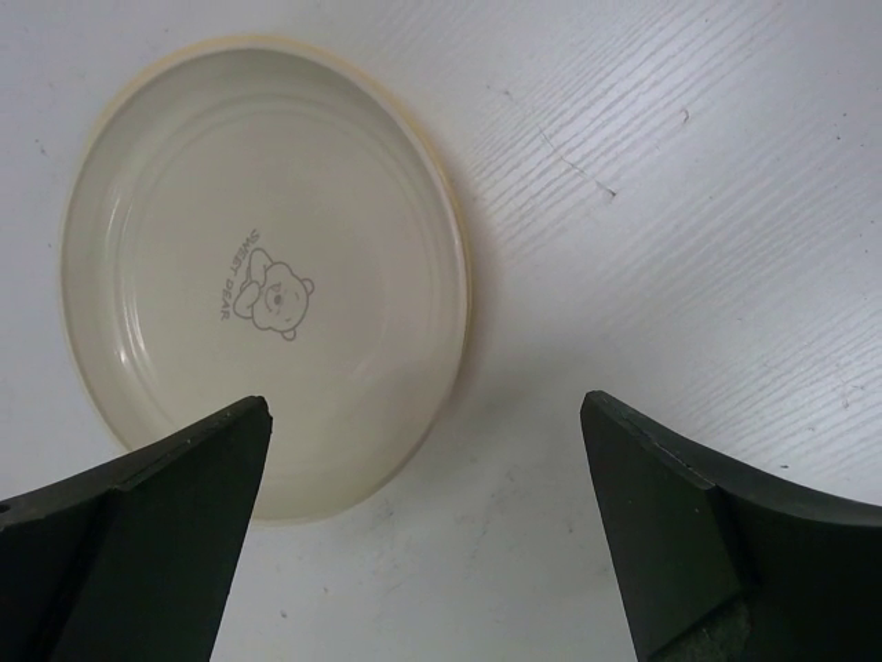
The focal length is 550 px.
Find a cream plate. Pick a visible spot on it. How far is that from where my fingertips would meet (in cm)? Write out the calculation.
Where the fingertips would meet: at (424, 405), depth ~ 14.9 cm
Cream plate: at (261, 276), depth ~ 23.2 cm
Forward = object depth - fingertip depth = 23.2 - 14.9 = 8.3 cm
Right of the fingertips ~ -7.2 cm
Down from the fingertips ~ -4.4 cm
Straight-line distance = sqrt(forward**2 + right**2 + down**2) = sqrt(8.3**2 + (-7.2)**2 + (-4.4)**2) = 11.8 cm
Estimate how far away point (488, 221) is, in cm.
22.0
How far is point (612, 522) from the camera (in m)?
0.125
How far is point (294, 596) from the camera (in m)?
0.281
